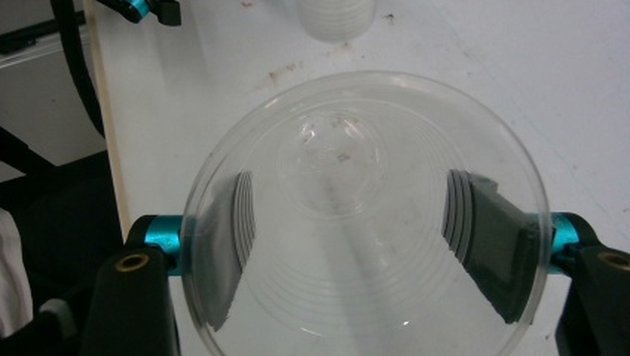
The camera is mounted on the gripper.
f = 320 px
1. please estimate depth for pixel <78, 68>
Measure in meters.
Depth: 0.306 m.
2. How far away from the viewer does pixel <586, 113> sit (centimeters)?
23.4 cm from the camera.
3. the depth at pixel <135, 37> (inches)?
Its depth is about 12.0 in.
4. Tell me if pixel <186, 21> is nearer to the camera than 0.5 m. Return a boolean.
True
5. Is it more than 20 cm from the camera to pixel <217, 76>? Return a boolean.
True
